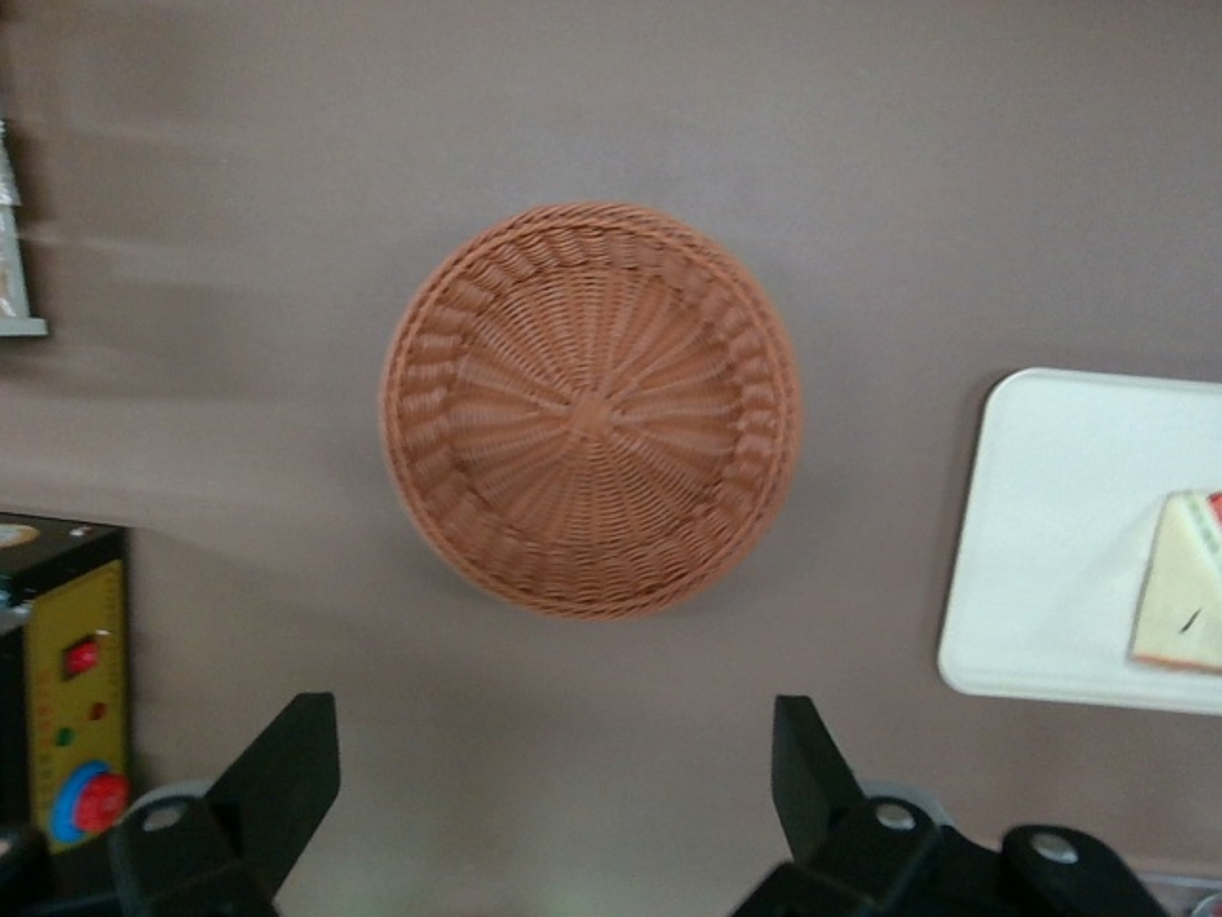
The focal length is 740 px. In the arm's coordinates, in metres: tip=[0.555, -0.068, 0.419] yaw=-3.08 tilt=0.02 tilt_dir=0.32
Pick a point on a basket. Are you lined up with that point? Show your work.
Basket: at (590, 409)
Where the gripper would land: (609, 445)
Error right in the image ~ -0.013 m
Error up in the image ~ 0.027 m
Image right, in the arm's axes = (cos(yaw), sin(yaw)) = (cos(-3.08), sin(-3.08)) = (-0.998, -0.062)
Image up, in the arm's axes = (-sin(yaw), cos(yaw)) = (0.062, -0.998)
Move = error right * image right + error up * image up = -0.013 * (-0.998, -0.062) + 0.027 * (0.062, -0.998) = (0.015, -0.026) m
New position = tip + move = (0.555, -0.068) + (0.015, -0.026) = (0.570, -0.094) m
Length of the move = sqrt(0.015**2 + (-0.026)**2) = 0.030 m
Lined up (within 0.02 m)? 0.030 >= 0.02, so no
